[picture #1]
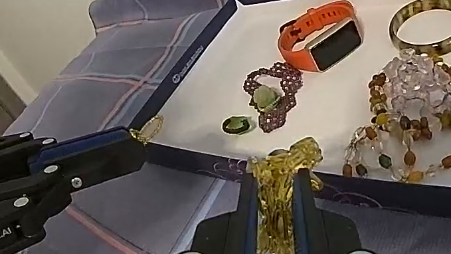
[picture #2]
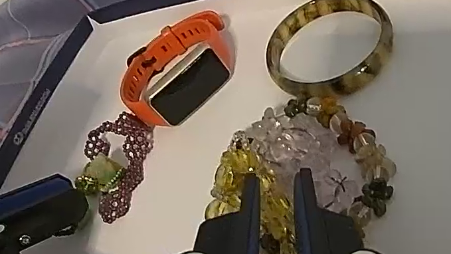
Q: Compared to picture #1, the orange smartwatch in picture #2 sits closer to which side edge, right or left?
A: left
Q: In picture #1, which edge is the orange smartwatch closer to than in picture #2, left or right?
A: right
